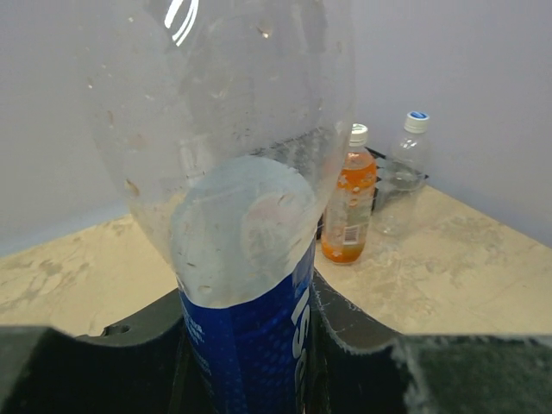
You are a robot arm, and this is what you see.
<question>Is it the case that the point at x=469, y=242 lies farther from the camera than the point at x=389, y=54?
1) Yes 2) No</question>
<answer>2</answer>
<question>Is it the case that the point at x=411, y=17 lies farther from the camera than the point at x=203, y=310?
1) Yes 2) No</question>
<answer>1</answer>
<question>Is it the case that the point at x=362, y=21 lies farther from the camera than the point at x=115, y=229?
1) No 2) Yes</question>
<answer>2</answer>
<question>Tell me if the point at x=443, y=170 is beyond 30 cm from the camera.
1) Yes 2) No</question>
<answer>1</answer>
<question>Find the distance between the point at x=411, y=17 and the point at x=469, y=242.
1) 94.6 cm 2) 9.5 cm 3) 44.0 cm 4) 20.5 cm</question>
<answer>3</answer>
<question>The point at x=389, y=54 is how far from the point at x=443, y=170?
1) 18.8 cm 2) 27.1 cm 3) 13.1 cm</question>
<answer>2</answer>
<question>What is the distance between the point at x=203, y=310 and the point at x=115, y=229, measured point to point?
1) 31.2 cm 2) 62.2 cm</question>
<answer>2</answer>
